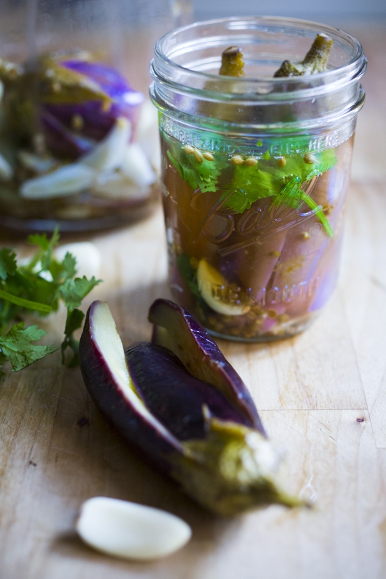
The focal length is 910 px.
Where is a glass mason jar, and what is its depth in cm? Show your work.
Position in the image: (255, 171)
Endpoints: (253, 340), (255, 17)
Size in the image = sqrt((255 - 253)^2 + (340 - 17)^2) = 323 px
Real size: about 12.8 cm
Depth = focal length * real size / size in the image = 910 * 12.8 / 323 = 36.1 cm
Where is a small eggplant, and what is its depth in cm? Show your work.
Position in the image: (182, 409)
Endpoints: (90, 307), (286, 505)
Size in the image = sqrt((286 - 90)^2 + (505 - 307)^2) = 279 px
Real size: about 9.8 cm
Depth = focal length * real size / size in the image = 910 * 9.8 / 279 = 32.0 cm
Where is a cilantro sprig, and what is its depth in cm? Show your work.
Position in the image: (255, 179)
Endpoints: (170, 162), (331, 168)
Size in the image = sqrt((331 - 170)^2 + (168 - 162)^2) = 161 px
Real size: about 6.1 cm
Depth = focal length * real size / size in the image = 910 * 6.1 / 161 = 34.5 cm
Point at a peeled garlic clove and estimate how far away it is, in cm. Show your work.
Position in the image: (130, 529)
Endpoints: (78, 519), (188, 539)
Size in the image = sqrt((188 - 78)^2 + (539 - 519)^2) = 112 px
Real size: about 3.8 cm
Depth = focal length * real size / size in the image = 910 * 3.8 / 112 = 30.9 cm
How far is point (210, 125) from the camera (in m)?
0.343
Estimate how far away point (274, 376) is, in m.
0.375
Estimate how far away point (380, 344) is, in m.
0.393
